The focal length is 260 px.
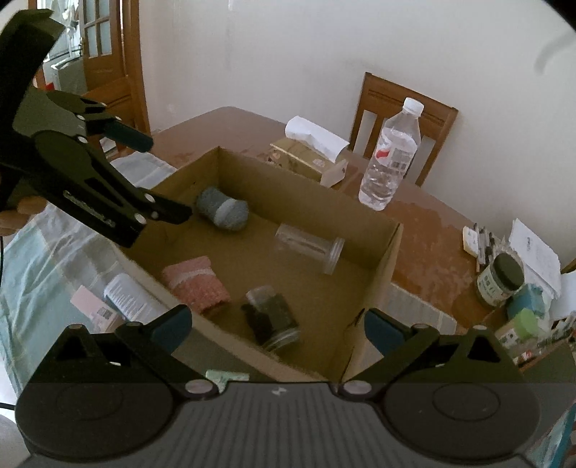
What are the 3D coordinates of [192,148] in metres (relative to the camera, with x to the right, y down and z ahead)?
(-0.195, -0.225, 0.560)

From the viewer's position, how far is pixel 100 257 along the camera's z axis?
0.343 m

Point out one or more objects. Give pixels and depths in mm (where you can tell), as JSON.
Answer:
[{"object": "water bottle", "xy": [391, 158]}, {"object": "pink knitted roll", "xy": [196, 284], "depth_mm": 301}, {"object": "tissue box", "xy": [306, 155], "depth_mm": 470}, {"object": "open cardboard box", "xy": [391, 259], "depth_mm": 266}, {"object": "empty clear jar", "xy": [308, 247]}, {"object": "blue-grey knitted roll", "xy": [223, 211], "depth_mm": 371}]

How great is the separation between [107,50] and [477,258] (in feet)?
8.230

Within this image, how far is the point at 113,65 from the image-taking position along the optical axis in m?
1.408

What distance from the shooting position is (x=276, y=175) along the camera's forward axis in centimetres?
35.2

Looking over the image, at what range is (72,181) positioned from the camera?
3.90 inches

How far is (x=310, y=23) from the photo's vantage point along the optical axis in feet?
2.712

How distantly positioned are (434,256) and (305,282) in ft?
0.832

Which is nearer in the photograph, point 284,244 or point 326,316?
point 326,316

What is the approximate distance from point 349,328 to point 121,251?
0.269 meters

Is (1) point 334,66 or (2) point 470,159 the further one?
(1) point 334,66

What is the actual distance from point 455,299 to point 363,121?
840 mm

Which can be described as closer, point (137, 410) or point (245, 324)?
point (137, 410)

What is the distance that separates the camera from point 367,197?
47.1 cm

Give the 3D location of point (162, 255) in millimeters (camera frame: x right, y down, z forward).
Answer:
(-165, 11, 358)

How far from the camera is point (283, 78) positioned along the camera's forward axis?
1.079m

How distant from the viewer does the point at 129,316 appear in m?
0.239
